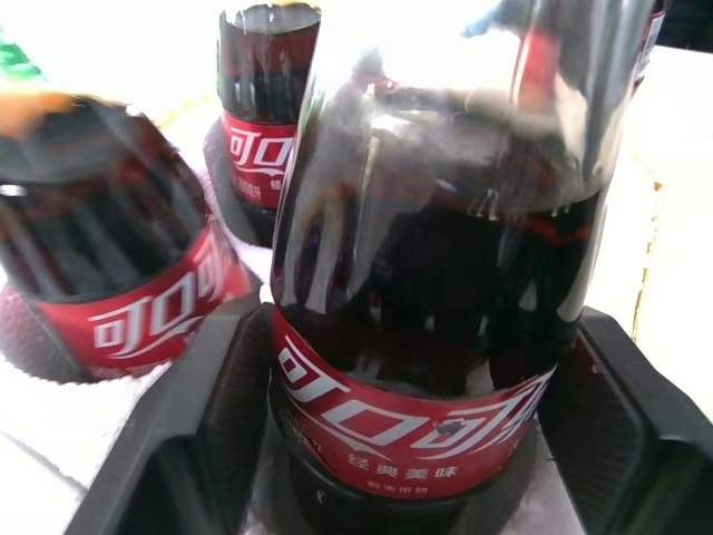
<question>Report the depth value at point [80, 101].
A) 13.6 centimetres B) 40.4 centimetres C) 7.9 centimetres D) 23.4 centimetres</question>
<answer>C</answer>
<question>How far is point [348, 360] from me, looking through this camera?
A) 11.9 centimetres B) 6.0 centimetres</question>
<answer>B</answer>
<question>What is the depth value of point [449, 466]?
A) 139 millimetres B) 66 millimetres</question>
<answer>B</answer>
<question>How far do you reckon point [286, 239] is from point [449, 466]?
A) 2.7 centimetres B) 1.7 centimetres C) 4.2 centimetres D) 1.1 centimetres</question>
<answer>C</answer>
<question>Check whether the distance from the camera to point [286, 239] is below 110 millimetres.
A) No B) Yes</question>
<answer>B</answer>
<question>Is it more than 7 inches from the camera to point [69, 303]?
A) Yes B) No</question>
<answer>B</answer>
